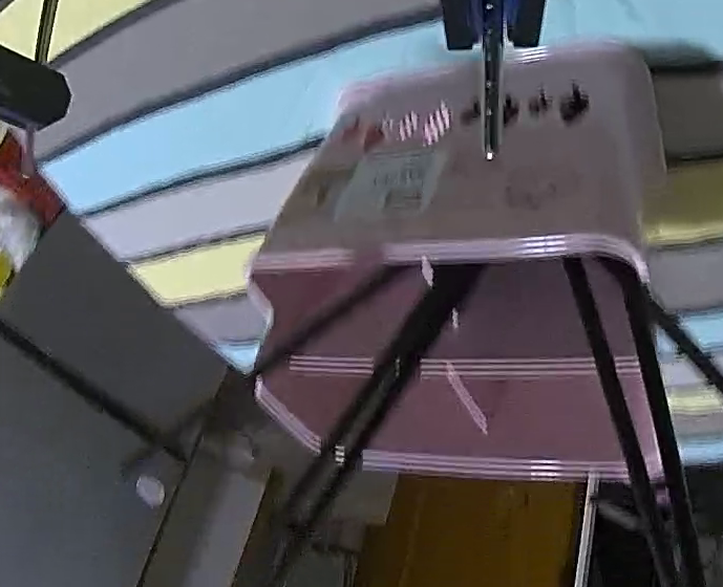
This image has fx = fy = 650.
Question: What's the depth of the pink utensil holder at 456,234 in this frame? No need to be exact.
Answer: approximately 8 inches

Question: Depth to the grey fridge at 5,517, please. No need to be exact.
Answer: approximately 39 inches

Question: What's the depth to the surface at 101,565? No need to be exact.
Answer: approximately 42 inches

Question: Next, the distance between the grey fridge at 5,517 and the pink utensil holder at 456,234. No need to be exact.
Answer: approximately 45 inches

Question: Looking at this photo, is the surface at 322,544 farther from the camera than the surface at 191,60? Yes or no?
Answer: yes

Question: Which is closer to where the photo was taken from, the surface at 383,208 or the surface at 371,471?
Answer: the surface at 383,208

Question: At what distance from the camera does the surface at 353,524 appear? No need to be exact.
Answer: approximately 140 inches

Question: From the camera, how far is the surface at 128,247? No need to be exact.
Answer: approximately 18 inches

